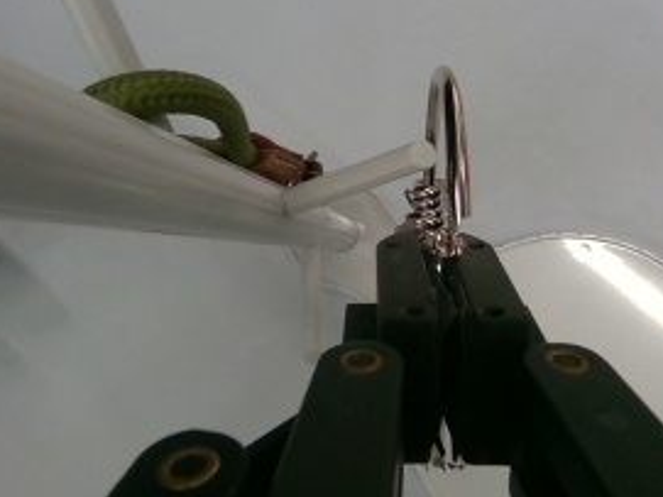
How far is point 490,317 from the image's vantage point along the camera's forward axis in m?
0.077

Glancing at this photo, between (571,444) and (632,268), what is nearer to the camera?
(571,444)

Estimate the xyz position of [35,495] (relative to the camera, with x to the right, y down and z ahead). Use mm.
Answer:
(-176, 148, 336)

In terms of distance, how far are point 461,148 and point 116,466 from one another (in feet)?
0.945

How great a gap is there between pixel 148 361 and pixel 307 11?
0.720 ft

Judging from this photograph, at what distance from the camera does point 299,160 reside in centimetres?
18.4

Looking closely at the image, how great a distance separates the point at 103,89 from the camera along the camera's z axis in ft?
0.325

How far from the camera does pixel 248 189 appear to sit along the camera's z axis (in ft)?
0.435

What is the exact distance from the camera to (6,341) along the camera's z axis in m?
0.340

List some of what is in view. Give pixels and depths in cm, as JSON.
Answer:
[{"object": "metal hook", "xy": [448, 135], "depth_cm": 14.4}]

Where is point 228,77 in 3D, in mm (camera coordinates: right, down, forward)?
(-58, -98, 309)

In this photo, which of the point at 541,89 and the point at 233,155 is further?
the point at 541,89

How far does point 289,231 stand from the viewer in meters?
0.170

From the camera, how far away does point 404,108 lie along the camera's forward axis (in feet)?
0.942

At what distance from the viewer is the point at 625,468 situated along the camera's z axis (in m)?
0.050

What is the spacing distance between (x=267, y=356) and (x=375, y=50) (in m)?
0.180

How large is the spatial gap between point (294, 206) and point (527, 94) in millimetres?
178

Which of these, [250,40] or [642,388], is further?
[250,40]
